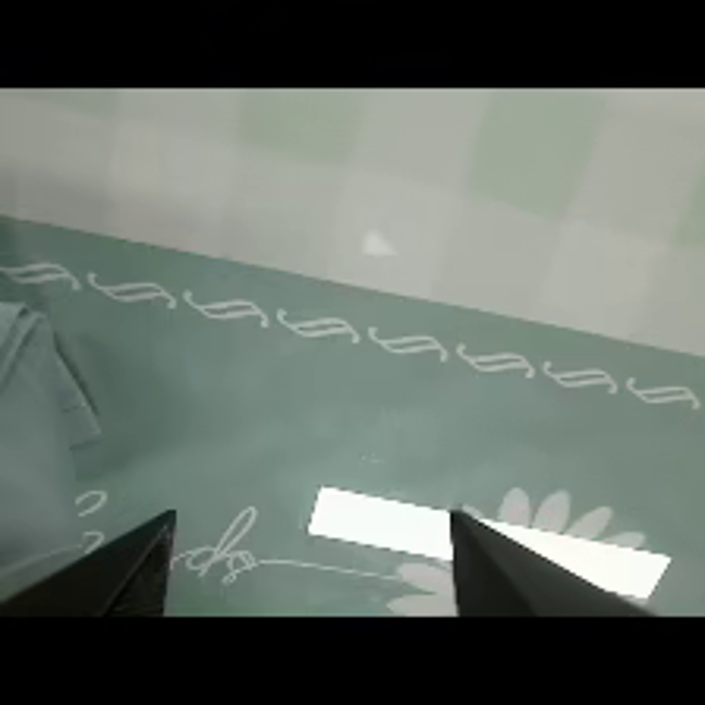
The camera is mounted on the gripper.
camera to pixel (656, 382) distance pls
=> 11.5 in
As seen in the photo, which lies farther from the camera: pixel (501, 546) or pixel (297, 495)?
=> pixel (297, 495)
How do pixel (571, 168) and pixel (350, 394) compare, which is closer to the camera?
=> pixel (571, 168)
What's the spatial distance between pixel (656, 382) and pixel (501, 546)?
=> 6.3 in
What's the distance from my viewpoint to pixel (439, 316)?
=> 10.9 in
